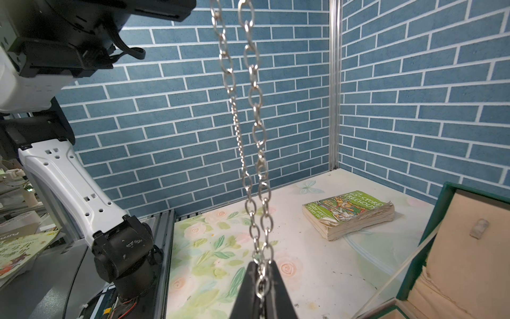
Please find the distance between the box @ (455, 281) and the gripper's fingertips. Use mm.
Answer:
279
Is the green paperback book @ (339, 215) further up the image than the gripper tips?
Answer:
yes
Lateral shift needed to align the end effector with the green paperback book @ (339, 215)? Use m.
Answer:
right by 0.210
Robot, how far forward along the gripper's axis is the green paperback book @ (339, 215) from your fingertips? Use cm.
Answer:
30.5
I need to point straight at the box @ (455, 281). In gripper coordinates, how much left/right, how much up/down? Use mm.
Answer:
right by 238, down by 125
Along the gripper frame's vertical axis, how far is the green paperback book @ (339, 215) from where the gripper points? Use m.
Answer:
down by 0.230
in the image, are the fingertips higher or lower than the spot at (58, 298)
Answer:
higher
